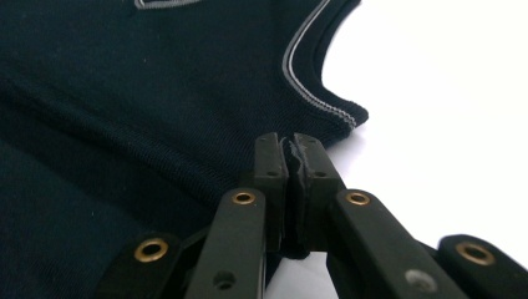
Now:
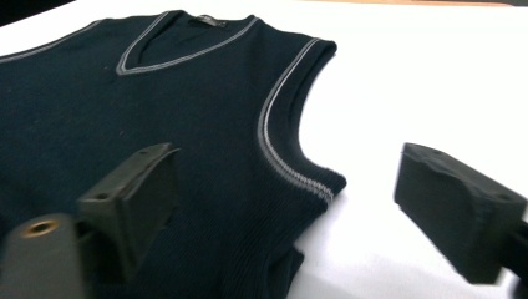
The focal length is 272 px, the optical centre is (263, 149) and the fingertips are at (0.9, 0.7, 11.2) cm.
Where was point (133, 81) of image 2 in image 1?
[153, 16]
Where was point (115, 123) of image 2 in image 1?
[137, 53]
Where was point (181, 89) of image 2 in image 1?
[201, 29]
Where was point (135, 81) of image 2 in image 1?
[155, 16]
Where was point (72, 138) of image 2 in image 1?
[97, 66]
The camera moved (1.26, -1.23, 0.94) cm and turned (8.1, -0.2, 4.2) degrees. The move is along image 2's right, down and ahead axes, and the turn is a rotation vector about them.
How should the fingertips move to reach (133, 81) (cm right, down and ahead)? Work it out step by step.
Same point in image 1: (153, 16)
Lens distortion: small, but the parallax is too slight for a reliable depth
Estimated depth ≈ 27.2 cm
Right of the camera = (x - centre x) × depth / focal length = (133 - 263) × 27.2 / 272 = -13.0 cm
Down from the camera = (y - centre y) × depth / focal length = (81 - 149) × 27.2 / 272 = -6.8 cm
Offset = (right, down, depth) - fingertips = (-13.0, -6.8, 27.2) - (0.9, 0.7, 11.2) = (-13.9, -7.5, 16.0) cm
Between the fingers? no
